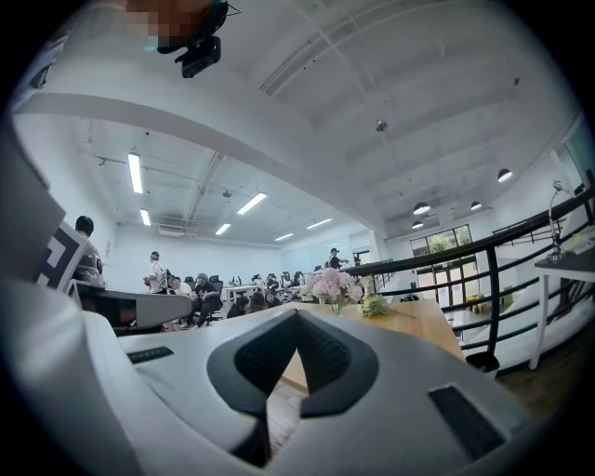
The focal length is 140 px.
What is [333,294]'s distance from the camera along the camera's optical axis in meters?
0.371

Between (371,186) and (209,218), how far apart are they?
6.120m

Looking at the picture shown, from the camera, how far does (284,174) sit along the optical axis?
4.961ft

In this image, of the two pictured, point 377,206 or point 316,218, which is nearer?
point 377,206

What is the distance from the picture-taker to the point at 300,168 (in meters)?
1.584

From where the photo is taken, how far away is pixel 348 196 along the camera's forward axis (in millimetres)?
2666

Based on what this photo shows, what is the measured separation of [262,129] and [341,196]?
5.534 ft

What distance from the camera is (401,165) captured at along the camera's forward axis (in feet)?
10.551

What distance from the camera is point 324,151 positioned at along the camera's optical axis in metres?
2.296

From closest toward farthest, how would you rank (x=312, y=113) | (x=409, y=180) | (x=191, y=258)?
(x=312, y=113) → (x=409, y=180) → (x=191, y=258)

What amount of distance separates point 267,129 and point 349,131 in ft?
6.508

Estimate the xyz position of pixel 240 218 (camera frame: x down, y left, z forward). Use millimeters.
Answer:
(-801, 2381, 5648)

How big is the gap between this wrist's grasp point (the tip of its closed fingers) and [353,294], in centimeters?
33.1

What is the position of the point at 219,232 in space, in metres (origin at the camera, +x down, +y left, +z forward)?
(-0.185, 2.819, 4.767)

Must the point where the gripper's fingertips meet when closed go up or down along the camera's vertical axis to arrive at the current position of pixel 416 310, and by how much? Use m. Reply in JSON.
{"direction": "down", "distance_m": 0.316}

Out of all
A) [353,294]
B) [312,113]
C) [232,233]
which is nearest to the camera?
[353,294]

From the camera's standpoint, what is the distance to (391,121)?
1.999m

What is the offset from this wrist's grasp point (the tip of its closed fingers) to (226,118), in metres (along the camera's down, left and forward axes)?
(-1.074, 0.595, 0.803)

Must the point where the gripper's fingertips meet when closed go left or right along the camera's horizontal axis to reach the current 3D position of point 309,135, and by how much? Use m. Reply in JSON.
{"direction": "right", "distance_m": 0.202}

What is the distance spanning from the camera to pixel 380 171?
11.442 ft

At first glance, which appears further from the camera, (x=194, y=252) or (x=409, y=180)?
(x=194, y=252)

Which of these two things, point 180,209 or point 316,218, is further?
point 316,218

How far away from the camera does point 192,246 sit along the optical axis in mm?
5037

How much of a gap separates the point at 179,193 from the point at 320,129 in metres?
3.872

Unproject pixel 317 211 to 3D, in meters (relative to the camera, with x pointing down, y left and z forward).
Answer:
(-1.119, -0.869, 5.838)

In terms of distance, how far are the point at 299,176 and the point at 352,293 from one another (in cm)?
151.3

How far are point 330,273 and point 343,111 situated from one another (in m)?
2.733
